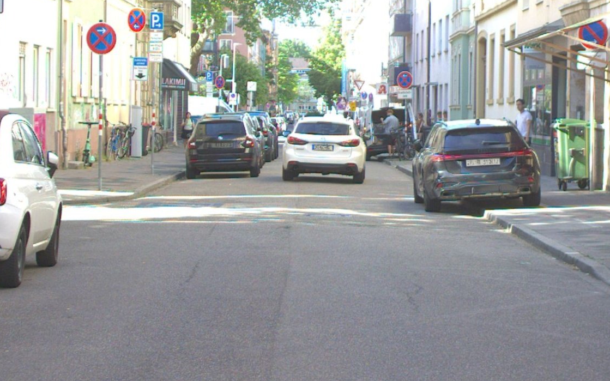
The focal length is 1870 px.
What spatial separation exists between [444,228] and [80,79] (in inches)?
905

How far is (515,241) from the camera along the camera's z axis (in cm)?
2331

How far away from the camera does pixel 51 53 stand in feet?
140

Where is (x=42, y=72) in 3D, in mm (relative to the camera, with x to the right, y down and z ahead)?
(-5714, -2566, 40754)

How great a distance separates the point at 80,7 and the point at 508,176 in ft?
63.3

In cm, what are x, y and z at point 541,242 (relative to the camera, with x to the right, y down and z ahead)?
(295, 65, 2326)

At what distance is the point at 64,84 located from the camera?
44.6 meters

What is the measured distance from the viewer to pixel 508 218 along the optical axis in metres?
27.6

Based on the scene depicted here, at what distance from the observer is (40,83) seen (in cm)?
4070

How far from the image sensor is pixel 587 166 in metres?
34.9

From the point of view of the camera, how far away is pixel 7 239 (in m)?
15.4

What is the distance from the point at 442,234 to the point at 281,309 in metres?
9.76

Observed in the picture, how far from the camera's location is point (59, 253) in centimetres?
1795

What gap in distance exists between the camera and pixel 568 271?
740 inches

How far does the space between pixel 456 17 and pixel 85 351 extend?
6882cm

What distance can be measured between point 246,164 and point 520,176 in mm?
16152

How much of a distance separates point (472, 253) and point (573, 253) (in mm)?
1116

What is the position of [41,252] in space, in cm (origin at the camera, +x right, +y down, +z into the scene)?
(-232, 54, 1653)
